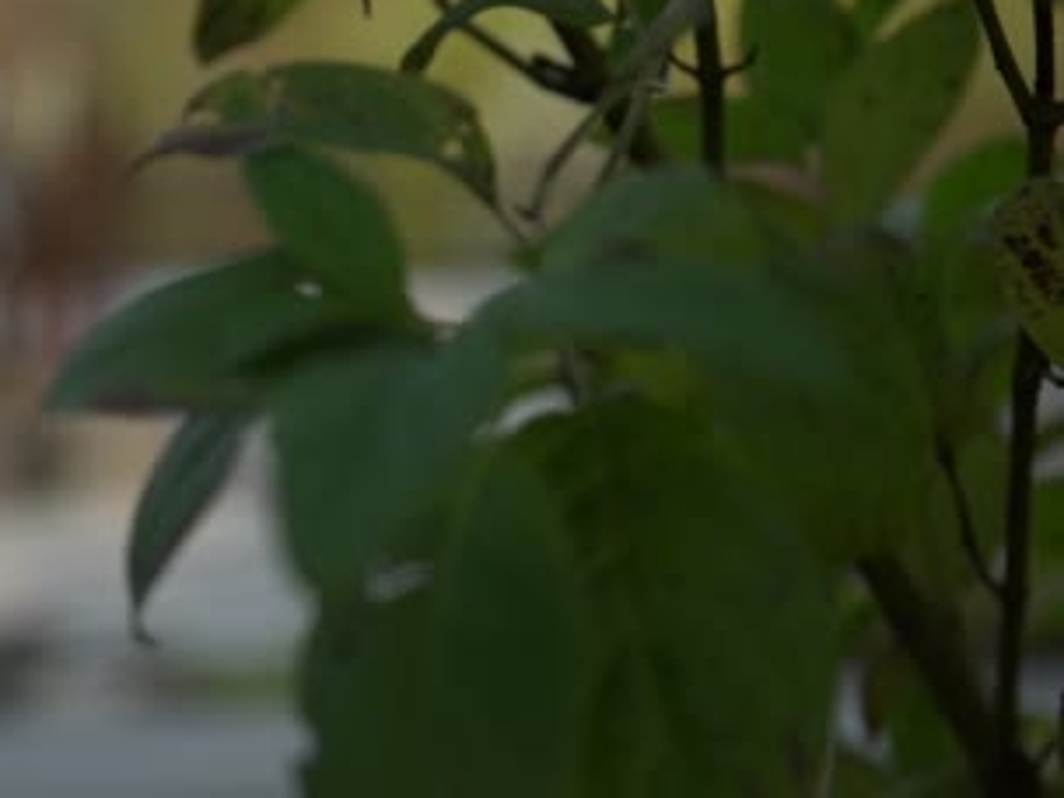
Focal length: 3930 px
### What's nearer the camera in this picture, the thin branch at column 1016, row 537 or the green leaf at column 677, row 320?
The green leaf.

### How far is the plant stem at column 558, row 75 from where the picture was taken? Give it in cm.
106.5 centimetres.

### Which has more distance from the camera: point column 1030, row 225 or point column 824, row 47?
Point column 824, row 47.

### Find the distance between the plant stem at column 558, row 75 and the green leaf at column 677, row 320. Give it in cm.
34.1 centimetres.

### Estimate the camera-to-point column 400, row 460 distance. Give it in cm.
73.0 centimetres.

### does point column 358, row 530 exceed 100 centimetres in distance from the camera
No.

